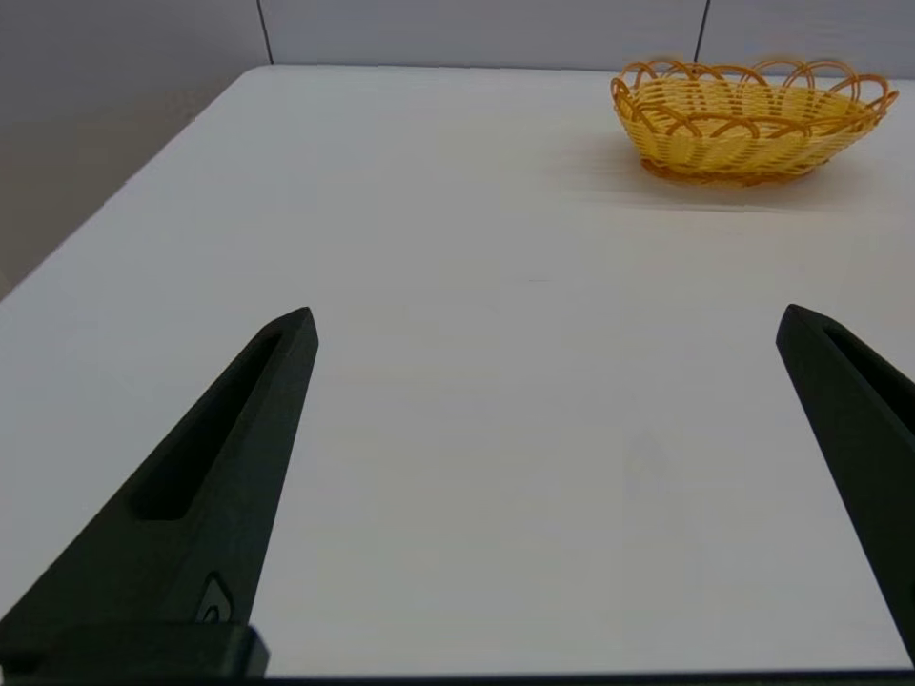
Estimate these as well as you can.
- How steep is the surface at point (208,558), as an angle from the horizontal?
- 89 degrees
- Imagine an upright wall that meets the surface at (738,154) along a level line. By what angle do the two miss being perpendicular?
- 64 degrees
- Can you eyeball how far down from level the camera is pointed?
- 41 degrees
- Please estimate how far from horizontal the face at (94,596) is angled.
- 11 degrees
